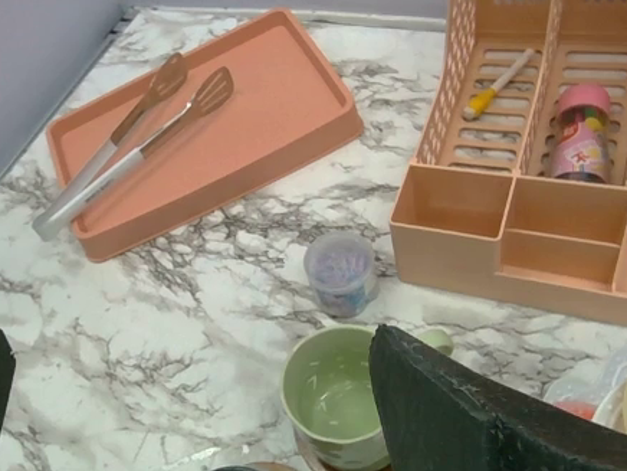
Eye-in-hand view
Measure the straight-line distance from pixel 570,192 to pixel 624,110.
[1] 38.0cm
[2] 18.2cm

2

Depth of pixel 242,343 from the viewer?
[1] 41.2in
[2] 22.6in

2

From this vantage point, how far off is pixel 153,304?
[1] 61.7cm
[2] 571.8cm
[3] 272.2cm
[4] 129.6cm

1

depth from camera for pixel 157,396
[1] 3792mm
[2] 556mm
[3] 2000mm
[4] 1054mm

2

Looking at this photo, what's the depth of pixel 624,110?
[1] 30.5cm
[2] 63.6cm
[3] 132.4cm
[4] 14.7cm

2

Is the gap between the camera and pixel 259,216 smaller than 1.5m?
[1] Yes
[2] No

1

